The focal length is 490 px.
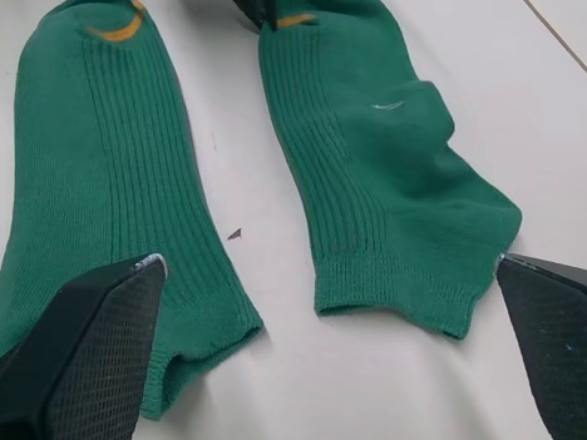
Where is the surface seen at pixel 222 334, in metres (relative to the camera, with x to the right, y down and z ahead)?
(-0.025, 0.041, 0.176)

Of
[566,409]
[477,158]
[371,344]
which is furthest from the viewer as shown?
[477,158]

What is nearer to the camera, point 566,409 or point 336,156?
point 566,409

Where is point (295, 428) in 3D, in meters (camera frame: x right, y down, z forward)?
(0.001, 0.072, 0.170)

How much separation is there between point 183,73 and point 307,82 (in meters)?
0.062

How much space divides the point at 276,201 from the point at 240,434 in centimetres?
9.6

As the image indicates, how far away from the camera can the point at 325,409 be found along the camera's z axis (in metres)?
0.174

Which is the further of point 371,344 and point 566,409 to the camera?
point 371,344

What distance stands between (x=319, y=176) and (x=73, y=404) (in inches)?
6.61

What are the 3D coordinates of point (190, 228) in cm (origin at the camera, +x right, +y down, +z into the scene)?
(-4.1, 0.4, 19.5)

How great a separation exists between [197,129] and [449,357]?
14.7 centimetres

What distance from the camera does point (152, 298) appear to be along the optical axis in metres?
0.095

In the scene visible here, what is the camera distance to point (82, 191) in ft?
0.647

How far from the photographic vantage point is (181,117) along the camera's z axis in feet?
0.723

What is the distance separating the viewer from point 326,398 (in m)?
0.176

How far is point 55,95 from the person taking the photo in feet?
0.721

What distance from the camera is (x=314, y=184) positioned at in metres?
0.218

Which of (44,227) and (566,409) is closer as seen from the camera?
(566,409)

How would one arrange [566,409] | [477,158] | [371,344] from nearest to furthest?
[566,409], [371,344], [477,158]

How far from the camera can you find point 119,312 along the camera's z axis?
3.04 inches

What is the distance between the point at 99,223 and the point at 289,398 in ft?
0.321

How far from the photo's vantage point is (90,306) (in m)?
0.070

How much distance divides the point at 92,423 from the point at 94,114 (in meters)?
0.177
